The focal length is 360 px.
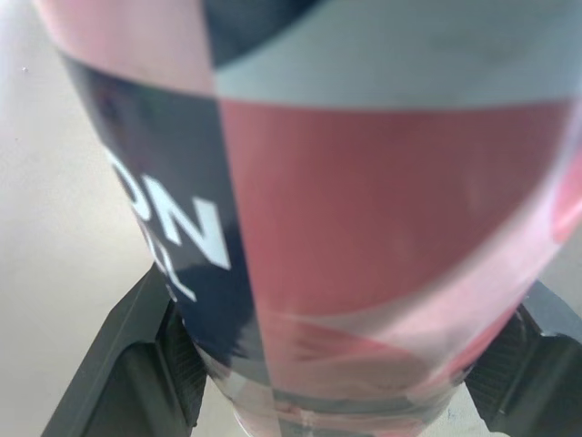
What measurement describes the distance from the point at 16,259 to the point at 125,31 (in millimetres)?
114

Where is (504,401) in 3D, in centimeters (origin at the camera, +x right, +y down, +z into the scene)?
(3.9, 3.4, 6.6)

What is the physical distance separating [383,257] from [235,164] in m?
0.024

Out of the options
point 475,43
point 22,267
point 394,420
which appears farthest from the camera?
point 22,267

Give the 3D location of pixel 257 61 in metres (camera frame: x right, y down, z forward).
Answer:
(-0.004, -0.018, 0.041)

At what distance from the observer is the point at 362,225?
4.8 centimetres

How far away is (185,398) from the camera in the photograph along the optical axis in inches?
2.73

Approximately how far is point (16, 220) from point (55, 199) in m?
0.015

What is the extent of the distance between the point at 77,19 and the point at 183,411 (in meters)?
0.067

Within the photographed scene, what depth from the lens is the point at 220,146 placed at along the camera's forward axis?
0.046m

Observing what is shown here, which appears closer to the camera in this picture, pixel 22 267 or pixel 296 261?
pixel 296 261

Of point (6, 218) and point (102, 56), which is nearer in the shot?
point (102, 56)

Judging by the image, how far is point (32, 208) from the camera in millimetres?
126

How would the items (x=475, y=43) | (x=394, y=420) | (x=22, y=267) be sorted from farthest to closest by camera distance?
(x=22, y=267), (x=394, y=420), (x=475, y=43)

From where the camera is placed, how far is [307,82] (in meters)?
0.042

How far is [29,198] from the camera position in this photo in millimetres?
127

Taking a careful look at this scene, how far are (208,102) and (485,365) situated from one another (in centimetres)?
6.8

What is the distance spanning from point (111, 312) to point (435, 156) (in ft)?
0.202

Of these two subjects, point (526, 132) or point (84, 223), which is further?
point (84, 223)

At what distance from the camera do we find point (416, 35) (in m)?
0.040

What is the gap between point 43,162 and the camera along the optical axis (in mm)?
131

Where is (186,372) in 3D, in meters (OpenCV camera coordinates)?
(-0.020, 0.030, 0.069)

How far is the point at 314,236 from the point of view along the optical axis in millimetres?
49
